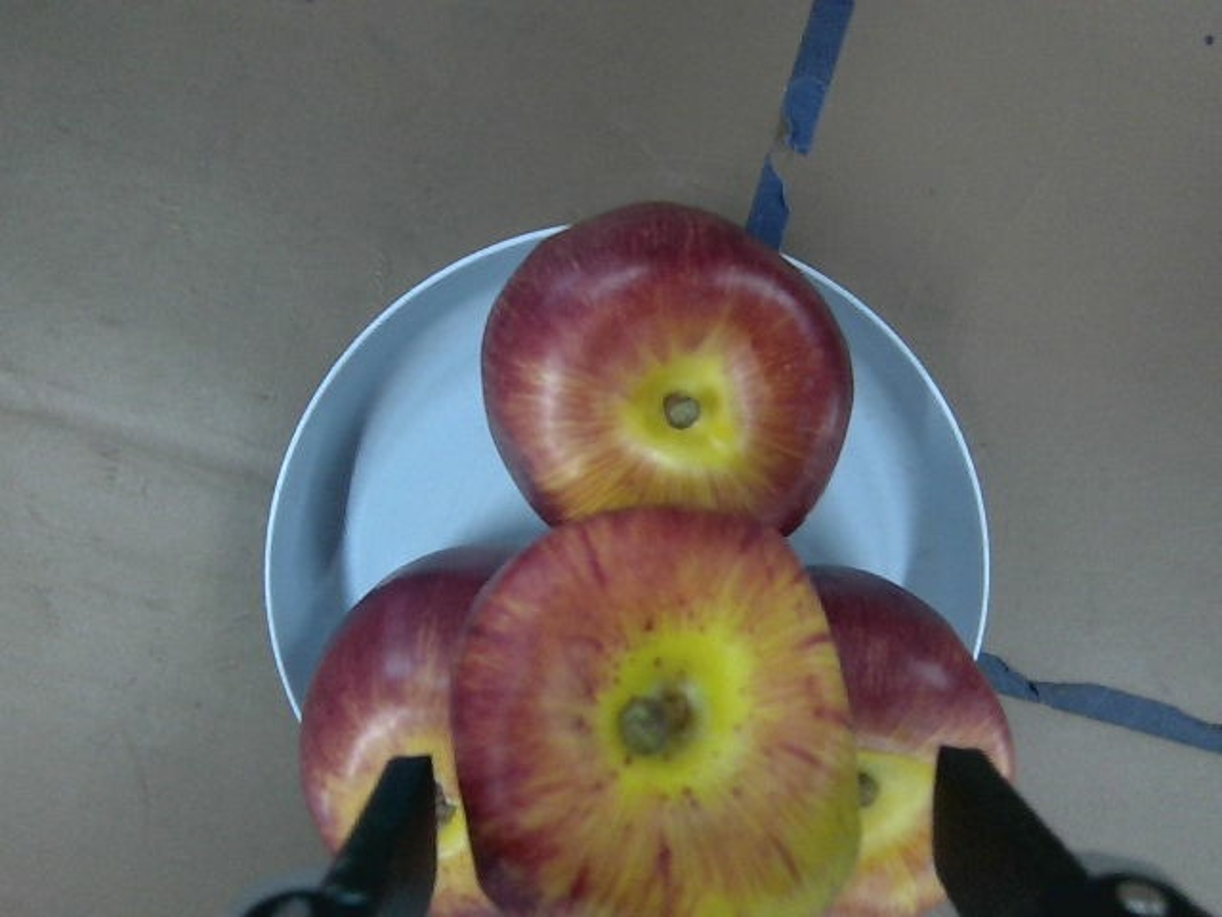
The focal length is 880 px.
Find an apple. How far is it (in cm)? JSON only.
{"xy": [663, 362], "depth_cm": 16.4}
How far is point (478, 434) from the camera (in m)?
0.231
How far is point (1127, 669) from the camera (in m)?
0.247
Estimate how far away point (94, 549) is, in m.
0.242
